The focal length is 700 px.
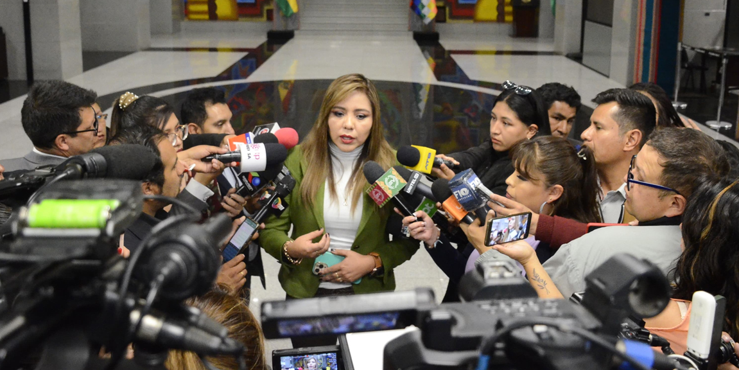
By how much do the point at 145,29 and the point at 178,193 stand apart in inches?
525

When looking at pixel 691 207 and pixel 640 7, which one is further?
pixel 640 7

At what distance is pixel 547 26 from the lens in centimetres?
1715

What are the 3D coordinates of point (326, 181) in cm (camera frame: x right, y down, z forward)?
(-15, -1, 251)

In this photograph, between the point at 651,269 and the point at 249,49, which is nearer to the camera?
the point at 651,269

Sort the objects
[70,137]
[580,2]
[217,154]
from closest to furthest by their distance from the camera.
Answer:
[217,154], [70,137], [580,2]

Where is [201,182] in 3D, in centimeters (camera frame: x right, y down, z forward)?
(-62, -1, 261)

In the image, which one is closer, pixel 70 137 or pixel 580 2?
pixel 70 137

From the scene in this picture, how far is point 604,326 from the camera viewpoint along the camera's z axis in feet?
2.36

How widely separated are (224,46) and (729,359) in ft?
46.9

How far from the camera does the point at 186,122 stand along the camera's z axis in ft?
10.8

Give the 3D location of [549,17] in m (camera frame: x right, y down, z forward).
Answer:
(4.34, -4.05, 17.11)

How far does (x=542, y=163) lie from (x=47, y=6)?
32.0 feet

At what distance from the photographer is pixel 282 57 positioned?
42.9 feet

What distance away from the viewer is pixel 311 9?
17858 mm

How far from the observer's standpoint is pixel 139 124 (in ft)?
9.21

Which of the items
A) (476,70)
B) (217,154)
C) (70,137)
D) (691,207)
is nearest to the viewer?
(691,207)

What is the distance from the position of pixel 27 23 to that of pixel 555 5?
430 inches

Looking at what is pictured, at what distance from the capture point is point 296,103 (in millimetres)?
8690

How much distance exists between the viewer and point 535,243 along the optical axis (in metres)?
2.31

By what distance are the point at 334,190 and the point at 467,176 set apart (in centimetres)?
63

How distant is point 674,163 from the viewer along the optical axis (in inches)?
75.4

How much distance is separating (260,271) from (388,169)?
0.83 metres
